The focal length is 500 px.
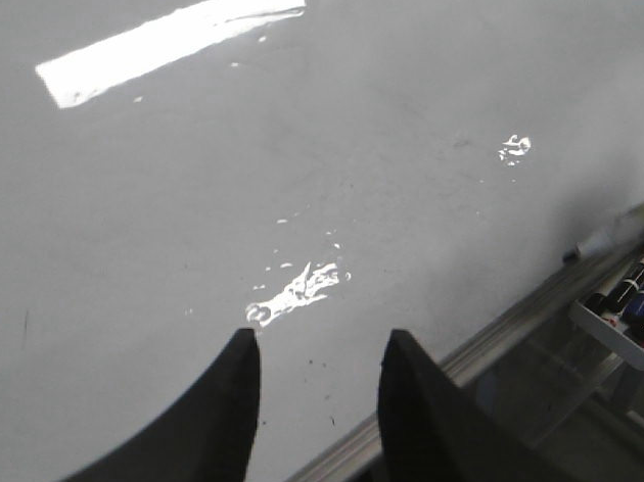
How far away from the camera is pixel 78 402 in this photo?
22.1 centimetres

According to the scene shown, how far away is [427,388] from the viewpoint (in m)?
0.088

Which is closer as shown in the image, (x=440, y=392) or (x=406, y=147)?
(x=440, y=392)

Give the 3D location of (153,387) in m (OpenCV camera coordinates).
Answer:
(-0.075, 0.066, 0.230)

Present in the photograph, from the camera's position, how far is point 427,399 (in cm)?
8.5

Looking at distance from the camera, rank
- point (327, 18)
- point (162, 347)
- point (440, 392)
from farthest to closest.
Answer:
point (327, 18) → point (162, 347) → point (440, 392)

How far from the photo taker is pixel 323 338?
256 millimetres

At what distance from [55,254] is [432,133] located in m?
0.207

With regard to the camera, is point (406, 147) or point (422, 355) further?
point (406, 147)

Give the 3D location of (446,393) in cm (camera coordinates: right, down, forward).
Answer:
(2.1, 2.6, 8.7)

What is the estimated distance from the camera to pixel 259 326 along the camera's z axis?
0.809 feet

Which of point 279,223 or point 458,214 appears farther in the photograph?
point 458,214

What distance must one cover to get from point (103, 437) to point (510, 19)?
12.91 inches

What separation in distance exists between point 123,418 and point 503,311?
209mm

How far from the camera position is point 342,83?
0.907 ft

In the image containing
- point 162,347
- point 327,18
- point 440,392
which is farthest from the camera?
point 327,18

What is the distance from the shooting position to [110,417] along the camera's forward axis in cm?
22.4

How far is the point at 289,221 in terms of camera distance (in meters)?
0.259

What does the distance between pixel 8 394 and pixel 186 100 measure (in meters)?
0.152

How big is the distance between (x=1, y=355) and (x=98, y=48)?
0.469 ft

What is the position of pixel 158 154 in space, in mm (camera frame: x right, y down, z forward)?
(-78, -42, 242)

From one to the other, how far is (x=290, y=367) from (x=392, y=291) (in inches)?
2.67

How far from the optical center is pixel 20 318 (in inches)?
8.56
